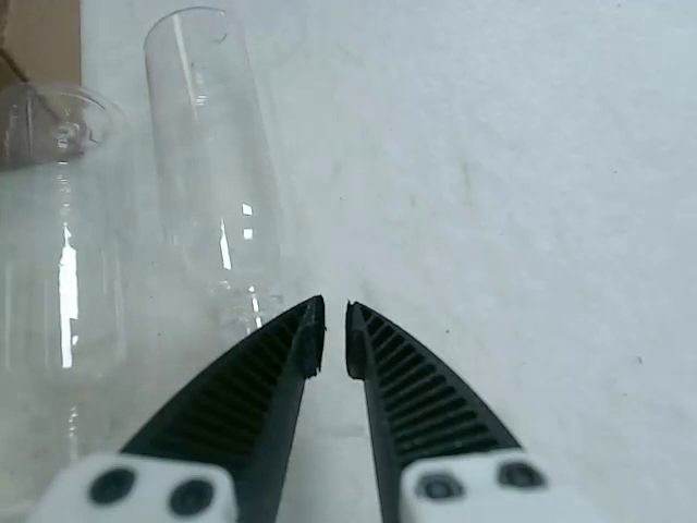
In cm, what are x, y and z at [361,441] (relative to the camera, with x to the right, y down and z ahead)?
(0.1, 5.8, 15.9)

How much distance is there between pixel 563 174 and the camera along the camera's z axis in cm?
21.2

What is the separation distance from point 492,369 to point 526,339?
1.8cm

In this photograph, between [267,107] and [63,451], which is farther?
[267,107]

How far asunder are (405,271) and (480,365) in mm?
44

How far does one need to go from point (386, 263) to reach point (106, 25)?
189 mm

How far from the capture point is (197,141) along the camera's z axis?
211 mm

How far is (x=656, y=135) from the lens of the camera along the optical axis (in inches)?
8.79

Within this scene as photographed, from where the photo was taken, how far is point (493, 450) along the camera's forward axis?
9.0 cm

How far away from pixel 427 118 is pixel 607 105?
8.6 centimetres

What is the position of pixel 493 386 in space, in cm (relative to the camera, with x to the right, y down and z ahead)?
(4.6, 4.3, 17.0)

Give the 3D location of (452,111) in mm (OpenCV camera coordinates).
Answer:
(43, -69, 226)

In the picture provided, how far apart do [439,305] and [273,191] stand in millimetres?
81

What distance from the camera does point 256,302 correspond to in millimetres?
180

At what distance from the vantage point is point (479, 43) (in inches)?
9.77

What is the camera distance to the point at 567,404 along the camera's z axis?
16.8 cm

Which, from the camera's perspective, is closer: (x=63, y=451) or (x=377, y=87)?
(x=63, y=451)

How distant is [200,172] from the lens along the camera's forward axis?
0.204m

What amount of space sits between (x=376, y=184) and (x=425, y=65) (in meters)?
0.075

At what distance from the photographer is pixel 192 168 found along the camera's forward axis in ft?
0.670
